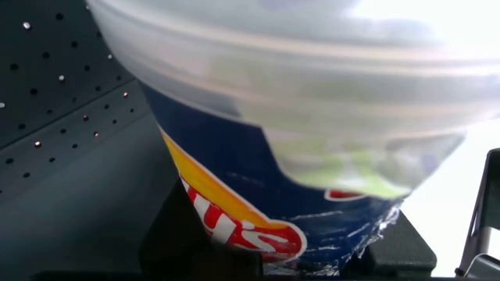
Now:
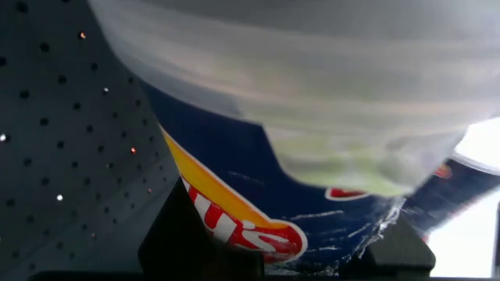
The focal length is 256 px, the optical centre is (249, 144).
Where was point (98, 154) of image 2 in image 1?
[72, 50]
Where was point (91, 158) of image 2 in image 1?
[65, 54]
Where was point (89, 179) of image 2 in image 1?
[64, 77]
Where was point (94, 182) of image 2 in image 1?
[70, 82]
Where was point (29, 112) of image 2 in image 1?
out of view
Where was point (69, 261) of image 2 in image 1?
[50, 165]
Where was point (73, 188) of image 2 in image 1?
[46, 83]
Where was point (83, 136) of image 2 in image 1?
[53, 24]
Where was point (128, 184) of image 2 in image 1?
[108, 95]
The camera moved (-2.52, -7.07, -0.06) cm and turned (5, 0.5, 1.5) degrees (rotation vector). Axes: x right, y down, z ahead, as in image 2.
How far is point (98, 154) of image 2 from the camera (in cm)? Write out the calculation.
In image 1: (72, 50)
Lens distortion: small
With the camera's turn undone = (72, 50) rotated by (-5, -0.5, -1.5) degrees = (71, 79)
Parallax in y = 79 - 154 = -75 px
Pixels from centre = 79 - 144 = -65 px
Depth = (focal length * move down - pixels from centre * move ahead) / parallax = (256 * (-7.07) - (-65) * (-0.06)) / (-75) = (-1809.92 - 3.9) / (-75) = -1813.82 / (-75) = 24.2 cm
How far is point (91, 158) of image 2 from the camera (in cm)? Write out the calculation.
In image 1: (65, 54)
Lens distortion: small
With the camera's turn undone = (65, 54) rotated by (-5, -0.5, -1.5) degrees = (64, 83)
Parallax in y = 83 - 158 = -75 px
Pixels from centre = 83 - 144 = -61 px
Depth = (focal length * move down - pixels from centre * move ahead) / parallax = (256 * (-7.07) - (-61) * (-0.06)) / (-75) = (-1809.92 - 3.66) / (-75) = -1813.58 / (-75) = 24.2 cm
